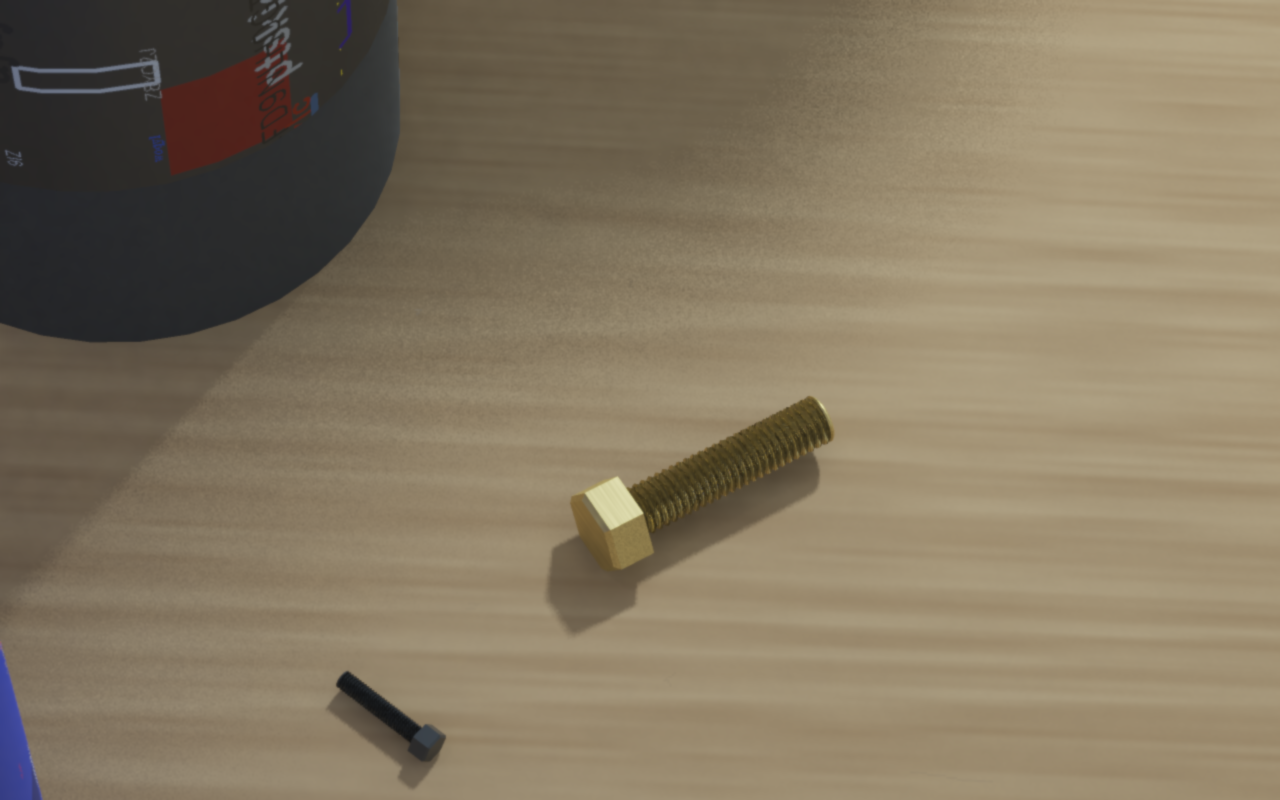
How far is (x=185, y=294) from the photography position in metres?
0.493

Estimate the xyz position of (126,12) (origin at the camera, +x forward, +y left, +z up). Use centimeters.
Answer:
(43.4, 6.9, 5.2)

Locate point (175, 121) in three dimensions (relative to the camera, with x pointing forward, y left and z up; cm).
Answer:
(45.7, 6.5, 3.9)

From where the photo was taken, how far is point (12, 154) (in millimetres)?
460

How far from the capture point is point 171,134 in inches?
18.06

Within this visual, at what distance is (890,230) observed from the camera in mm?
518

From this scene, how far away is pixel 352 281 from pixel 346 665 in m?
0.068

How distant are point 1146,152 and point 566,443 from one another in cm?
11.0

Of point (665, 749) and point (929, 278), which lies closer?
point (665, 749)

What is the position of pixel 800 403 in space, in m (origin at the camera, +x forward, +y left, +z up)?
(0.491, -0.024, -0.001)

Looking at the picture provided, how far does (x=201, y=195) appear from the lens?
474 millimetres

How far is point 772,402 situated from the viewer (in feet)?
1.640

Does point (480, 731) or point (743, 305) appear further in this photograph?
point (743, 305)

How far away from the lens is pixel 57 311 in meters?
0.494

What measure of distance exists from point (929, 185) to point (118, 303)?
0.431 feet

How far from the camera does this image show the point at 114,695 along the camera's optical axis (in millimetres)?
469

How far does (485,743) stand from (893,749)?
59mm

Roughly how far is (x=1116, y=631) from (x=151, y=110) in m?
0.160

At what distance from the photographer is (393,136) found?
51.6cm

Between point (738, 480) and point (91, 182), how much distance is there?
0.344 ft
